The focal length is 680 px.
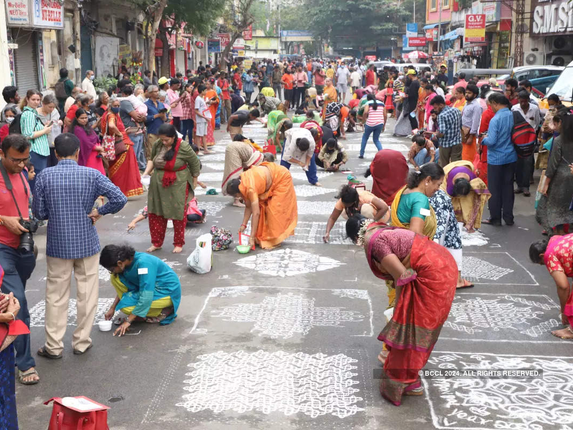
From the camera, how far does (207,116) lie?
15.0 meters

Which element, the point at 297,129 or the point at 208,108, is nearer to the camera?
the point at 297,129

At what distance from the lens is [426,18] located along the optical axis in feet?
181

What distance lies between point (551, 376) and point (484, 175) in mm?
5605

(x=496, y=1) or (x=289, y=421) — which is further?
(x=496, y=1)

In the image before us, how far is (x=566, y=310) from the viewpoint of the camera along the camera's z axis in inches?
216

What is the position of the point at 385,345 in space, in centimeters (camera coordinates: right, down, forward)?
(70, 92, 481)

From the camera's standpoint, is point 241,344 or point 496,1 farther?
point 496,1

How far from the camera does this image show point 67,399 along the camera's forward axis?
3.59 m

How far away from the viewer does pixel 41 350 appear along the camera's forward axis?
520 cm

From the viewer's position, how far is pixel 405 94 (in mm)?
18158

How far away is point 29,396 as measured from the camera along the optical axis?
4.60 meters

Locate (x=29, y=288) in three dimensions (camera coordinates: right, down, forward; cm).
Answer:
(-258, 74, 685)

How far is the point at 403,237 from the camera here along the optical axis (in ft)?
14.1

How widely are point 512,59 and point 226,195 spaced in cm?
2264

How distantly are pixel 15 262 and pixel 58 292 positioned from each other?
436 mm

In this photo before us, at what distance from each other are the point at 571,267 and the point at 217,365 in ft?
9.36

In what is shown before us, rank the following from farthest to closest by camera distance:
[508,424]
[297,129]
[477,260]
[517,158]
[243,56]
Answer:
[243,56] → [297,129] → [517,158] → [477,260] → [508,424]

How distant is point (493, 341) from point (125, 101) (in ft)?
26.0

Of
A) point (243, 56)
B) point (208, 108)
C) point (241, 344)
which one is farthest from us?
point (243, 56)

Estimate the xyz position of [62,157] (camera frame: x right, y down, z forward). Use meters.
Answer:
(-1.69, -0.44, 5.14)

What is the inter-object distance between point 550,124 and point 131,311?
259 inches

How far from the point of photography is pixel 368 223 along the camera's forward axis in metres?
4.92
